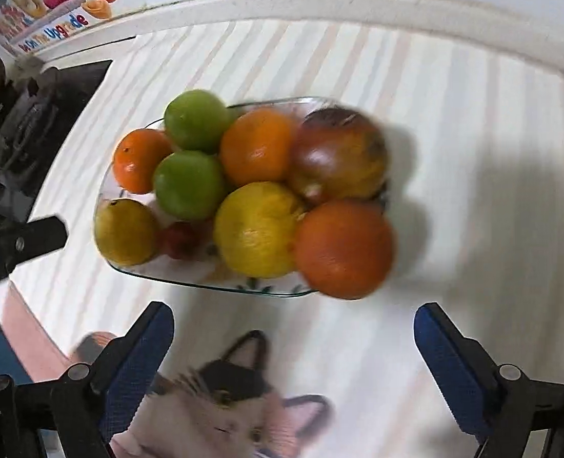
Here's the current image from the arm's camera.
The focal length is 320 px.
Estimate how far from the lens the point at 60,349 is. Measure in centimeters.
28.9
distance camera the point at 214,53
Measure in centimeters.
34.4
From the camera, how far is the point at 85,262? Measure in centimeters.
30.8
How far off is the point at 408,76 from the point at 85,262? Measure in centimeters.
38.6
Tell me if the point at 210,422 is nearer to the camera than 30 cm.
Yes
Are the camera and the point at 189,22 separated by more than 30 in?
No
